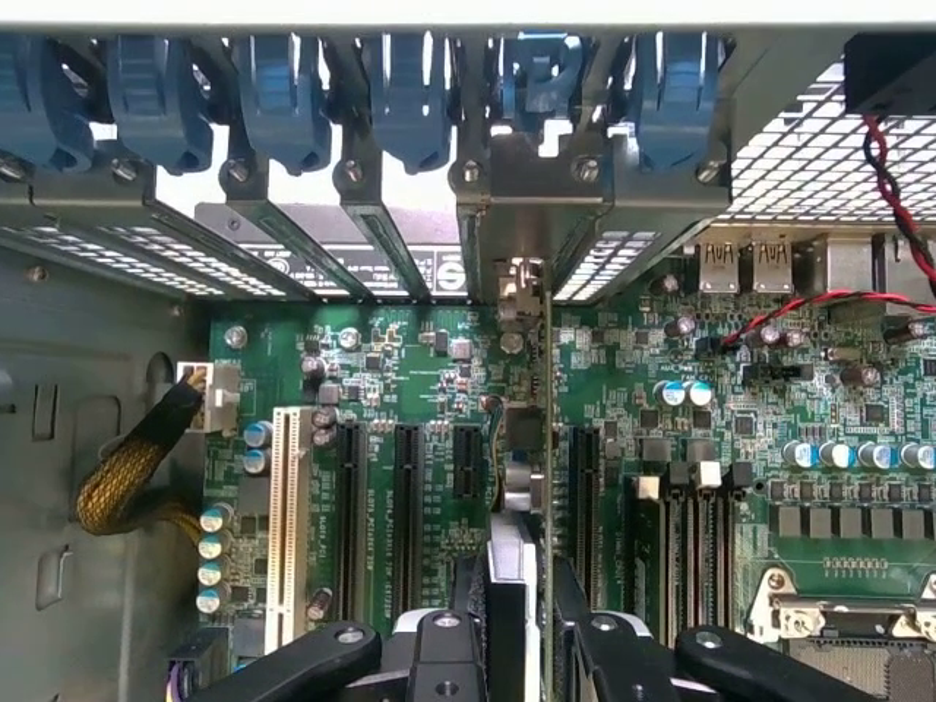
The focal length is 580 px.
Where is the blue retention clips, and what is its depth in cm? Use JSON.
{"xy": [411, 88], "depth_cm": 8.5}
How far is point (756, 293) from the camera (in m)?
0.194
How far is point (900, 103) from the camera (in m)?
0.078
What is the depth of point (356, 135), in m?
0.098
